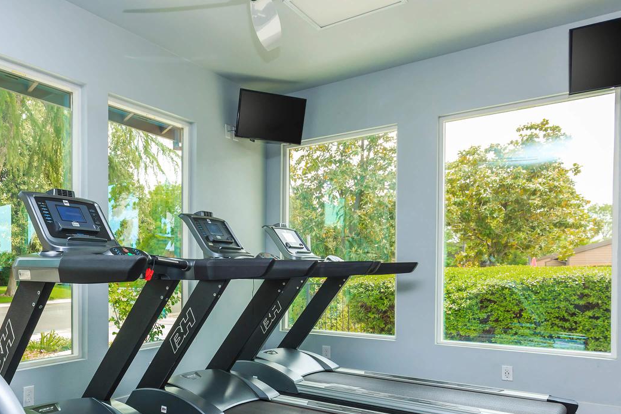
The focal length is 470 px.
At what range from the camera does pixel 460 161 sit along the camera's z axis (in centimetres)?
447

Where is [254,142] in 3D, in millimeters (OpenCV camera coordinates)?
(-643, -731, 5380)

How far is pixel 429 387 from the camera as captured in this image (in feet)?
12.0

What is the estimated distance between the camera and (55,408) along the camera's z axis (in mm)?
2442

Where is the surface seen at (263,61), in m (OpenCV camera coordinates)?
(-0.46, -1.41, 4.62)

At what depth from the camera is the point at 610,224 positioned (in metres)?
3.81

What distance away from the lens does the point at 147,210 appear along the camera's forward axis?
4.19 meters

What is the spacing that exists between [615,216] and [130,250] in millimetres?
3570

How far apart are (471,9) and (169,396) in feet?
11.6

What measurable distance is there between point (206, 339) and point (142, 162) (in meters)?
1.79

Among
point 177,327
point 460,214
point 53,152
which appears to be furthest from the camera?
point 460,214

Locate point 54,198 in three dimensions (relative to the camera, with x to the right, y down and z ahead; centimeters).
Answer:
(-137, -5, 249)

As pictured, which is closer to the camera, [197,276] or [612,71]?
[197,276]

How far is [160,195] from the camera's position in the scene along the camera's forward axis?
434cm

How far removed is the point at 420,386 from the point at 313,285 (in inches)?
69.9

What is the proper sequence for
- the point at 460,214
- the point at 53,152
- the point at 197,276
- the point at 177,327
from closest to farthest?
1. the point at 197,276
2. the point at 177,327
3. the point at 53,152
4. the point at 460,214

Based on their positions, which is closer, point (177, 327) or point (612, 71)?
point (177, 327)

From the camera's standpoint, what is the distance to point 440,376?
4241 millimetres

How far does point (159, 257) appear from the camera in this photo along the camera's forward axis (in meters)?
2.22

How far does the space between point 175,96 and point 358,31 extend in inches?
69.3

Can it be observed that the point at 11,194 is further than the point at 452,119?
No

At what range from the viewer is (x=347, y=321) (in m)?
4.93

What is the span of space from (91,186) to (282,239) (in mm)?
1572
